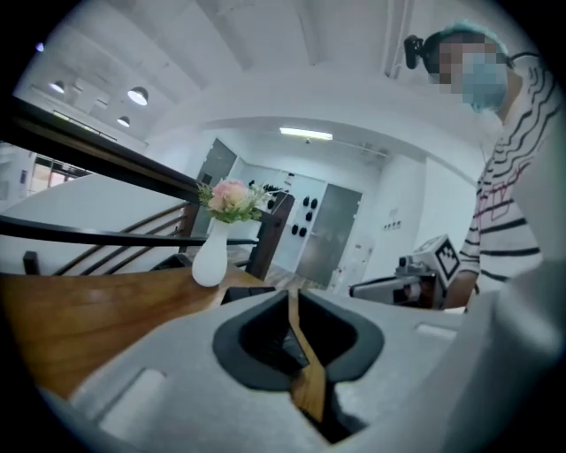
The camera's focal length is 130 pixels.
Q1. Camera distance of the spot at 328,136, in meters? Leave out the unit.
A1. 2.38

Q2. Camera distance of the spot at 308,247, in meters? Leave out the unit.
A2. 3.13

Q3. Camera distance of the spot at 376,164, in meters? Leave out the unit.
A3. 2.91

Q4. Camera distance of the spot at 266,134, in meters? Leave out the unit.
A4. 3.82

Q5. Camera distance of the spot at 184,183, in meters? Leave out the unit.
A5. 0.36

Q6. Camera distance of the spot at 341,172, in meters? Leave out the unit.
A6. 3.15

